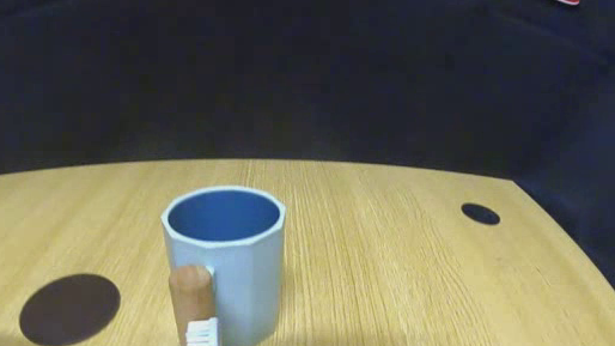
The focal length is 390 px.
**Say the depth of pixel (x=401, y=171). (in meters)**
Approximately 0.596m.

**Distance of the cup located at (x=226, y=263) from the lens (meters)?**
About 0.210m from the camera.

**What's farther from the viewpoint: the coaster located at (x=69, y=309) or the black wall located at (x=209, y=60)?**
The black wall, by depth.

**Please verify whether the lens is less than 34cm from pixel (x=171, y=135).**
no

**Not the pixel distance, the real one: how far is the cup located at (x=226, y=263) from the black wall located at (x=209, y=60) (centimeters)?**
Close to 38.0cm.

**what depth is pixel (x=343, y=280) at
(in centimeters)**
33.5cm from the camera.

